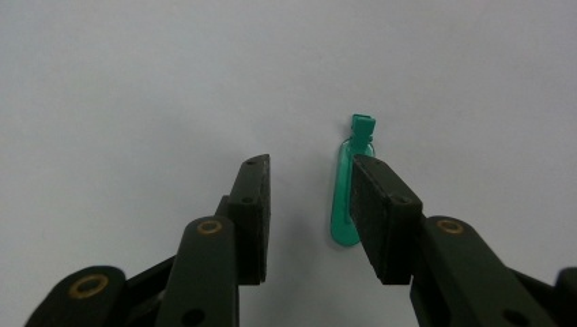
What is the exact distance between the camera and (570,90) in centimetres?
13.0

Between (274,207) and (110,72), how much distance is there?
97 millimetres

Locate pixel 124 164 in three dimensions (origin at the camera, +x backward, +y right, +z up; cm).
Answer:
(-13.5, -7.4, 0.0)

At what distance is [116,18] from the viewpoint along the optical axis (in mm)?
134

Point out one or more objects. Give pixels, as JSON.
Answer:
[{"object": "small flat green plastic tag", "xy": [344, 198]}]

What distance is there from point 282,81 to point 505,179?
0.109 meters

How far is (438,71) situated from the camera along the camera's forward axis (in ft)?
0.430

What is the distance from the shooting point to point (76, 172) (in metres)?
0.135

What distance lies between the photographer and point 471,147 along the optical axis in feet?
0.430

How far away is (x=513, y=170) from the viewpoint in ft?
0.429

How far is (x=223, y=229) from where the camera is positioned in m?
0.070

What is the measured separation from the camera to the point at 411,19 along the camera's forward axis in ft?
0.429

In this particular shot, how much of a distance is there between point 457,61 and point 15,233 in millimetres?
217

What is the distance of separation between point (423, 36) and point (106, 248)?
0.173m

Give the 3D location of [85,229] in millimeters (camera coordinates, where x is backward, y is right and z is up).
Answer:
(-135, -93, -30)
